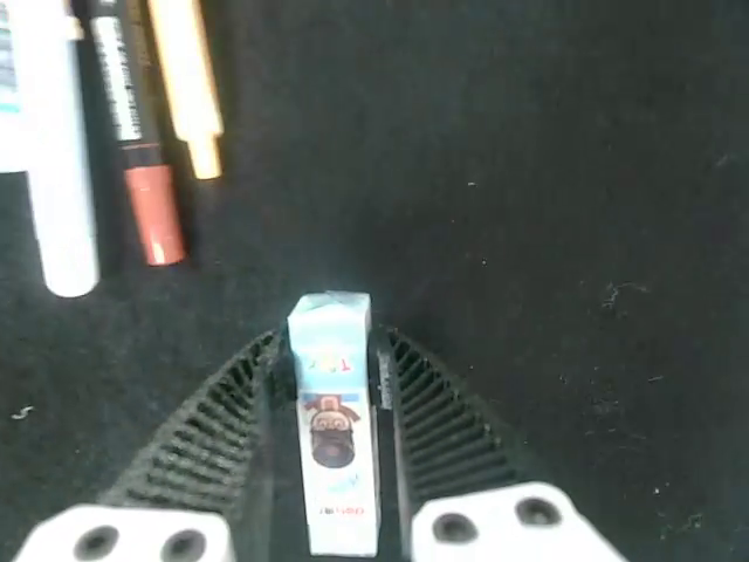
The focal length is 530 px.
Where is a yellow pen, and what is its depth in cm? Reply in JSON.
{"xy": [186, 83], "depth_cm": 13.2}
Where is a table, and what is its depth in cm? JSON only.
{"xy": [562, 175], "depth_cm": 15.5}
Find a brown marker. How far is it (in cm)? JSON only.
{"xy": [132, 130], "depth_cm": 12.9}
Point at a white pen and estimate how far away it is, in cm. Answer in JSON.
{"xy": [57, 175], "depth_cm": 12.5}
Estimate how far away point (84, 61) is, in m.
0.134
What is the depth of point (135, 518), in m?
0.076
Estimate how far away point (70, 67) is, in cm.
12.7
